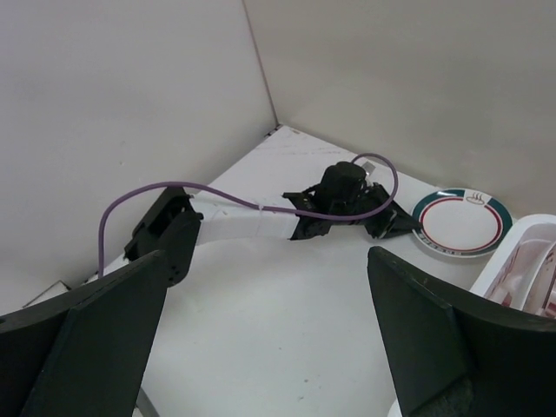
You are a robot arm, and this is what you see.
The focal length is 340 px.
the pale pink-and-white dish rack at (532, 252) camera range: 20.3 inches
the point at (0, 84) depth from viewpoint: 22.5 inches
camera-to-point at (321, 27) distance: 27.8 inches
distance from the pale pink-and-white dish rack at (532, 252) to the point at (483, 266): 4.1 inches
